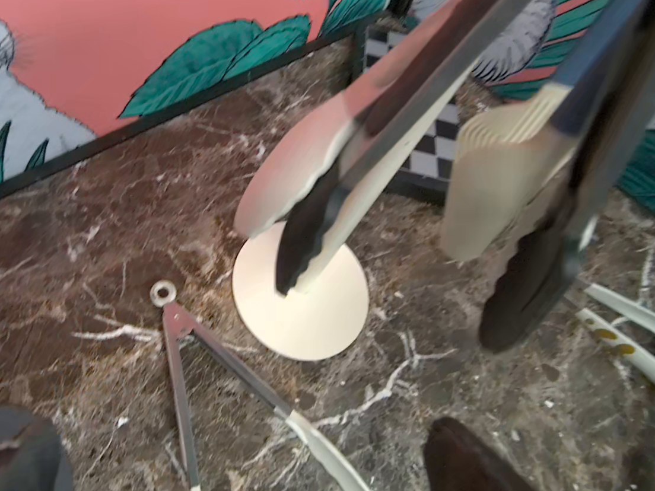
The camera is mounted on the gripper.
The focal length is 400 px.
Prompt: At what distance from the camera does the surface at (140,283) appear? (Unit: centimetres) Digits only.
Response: 36.5

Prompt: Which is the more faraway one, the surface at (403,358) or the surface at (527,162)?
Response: surface at (403,358)

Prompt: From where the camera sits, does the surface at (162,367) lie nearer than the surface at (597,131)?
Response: no

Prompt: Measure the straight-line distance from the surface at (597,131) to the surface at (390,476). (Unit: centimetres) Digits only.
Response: 29.2

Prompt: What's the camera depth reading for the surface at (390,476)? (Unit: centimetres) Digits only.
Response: 36.5

